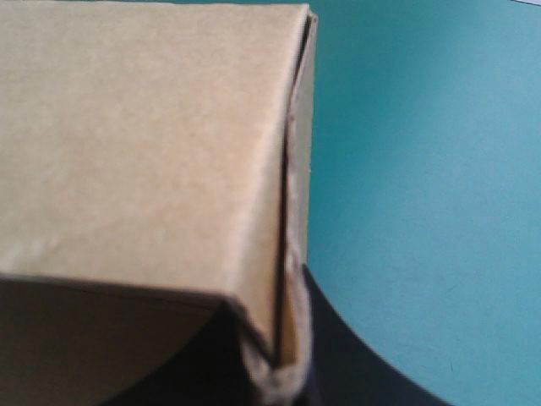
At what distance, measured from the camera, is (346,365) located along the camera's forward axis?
71 millimetres

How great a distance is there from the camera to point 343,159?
1.027 feet

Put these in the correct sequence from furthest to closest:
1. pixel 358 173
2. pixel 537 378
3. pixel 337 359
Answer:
pixel 358 173 → pixel 537 378 → pixel 337 359

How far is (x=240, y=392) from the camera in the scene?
2.41 inches

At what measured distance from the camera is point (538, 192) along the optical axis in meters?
0.275

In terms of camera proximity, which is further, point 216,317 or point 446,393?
point 446,393

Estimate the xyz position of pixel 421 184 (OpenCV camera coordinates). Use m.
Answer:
(0.105, 0.001, 0.291)

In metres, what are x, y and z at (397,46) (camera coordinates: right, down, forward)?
(0.116, -0.124, 0.382)

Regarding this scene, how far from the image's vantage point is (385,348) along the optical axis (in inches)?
9.12

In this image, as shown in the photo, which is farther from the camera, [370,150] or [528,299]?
[370,150]

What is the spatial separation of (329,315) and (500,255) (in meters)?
0.207

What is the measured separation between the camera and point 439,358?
0.225 meters

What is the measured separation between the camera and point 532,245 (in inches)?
10.04

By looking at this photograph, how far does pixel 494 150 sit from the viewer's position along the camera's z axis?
299 millimetres

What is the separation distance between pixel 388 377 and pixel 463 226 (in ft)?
0.745

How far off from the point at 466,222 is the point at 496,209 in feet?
0.073
